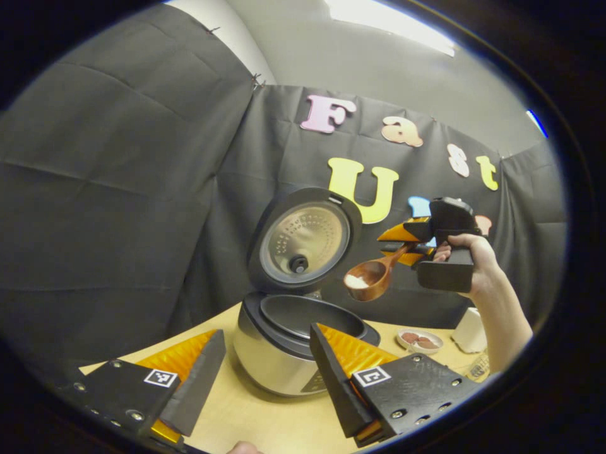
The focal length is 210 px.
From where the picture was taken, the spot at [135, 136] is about 45 centimeters away.
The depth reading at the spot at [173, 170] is 66 centimeters.
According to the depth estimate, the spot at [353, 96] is 116 centimeters from the camera.
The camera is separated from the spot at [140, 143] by 48 centimeters.
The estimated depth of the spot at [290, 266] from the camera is 47 centimeters.
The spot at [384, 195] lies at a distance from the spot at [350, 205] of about 64 centimeters.
